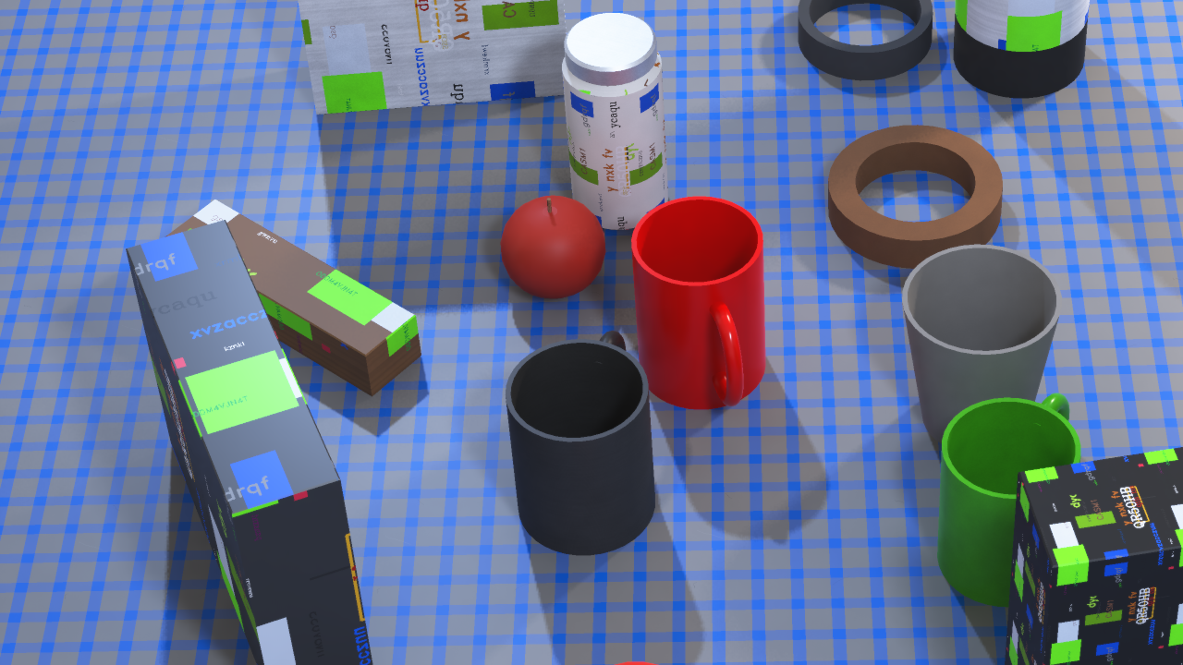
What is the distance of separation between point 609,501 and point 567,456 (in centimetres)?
4.7

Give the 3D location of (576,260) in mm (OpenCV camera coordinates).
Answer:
(-9, -44, 1770)

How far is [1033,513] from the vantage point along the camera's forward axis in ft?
4.509

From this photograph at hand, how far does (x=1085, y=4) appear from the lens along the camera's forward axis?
6.208 feet

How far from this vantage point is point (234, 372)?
1.546m

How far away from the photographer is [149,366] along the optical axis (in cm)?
178.6

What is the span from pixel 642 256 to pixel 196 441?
31.1 centimetres

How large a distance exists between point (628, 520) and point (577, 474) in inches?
2.27

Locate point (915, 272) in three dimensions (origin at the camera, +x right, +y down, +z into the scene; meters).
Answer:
(0.187, -0.034, 1.667)

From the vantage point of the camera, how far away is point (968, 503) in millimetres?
1565

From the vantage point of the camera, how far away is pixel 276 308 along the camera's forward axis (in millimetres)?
1771

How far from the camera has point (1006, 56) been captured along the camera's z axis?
6.223 ft

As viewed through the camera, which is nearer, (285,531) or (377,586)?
(285,531)

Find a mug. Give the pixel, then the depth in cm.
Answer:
[993, 465], 163.4 cm

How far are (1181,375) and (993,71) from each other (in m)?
0.282

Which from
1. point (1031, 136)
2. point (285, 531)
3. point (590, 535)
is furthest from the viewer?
point (1031, 136)

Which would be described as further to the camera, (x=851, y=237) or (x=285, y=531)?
(x=851, y=237)

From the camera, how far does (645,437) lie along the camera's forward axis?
5.323 feet
